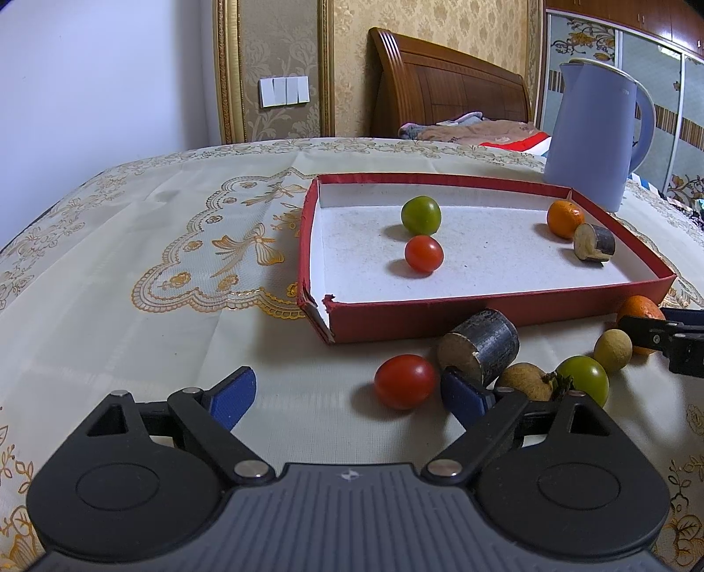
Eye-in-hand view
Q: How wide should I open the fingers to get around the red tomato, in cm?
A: 2.7
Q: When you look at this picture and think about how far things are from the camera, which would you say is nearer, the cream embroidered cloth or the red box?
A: red box
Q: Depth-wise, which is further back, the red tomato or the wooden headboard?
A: wooden headboard
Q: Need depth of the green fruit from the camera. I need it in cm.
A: 26.1
